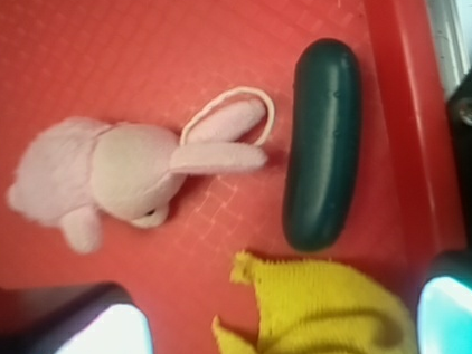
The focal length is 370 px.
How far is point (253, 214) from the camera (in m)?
0.15
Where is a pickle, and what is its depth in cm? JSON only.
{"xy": [320, 159], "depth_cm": 12.2}
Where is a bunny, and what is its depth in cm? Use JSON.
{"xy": [110, 178], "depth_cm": 12.5}
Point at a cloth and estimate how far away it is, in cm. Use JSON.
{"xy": [322, 348], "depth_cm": 13.3}
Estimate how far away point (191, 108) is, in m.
0.15
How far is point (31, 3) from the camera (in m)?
0.17
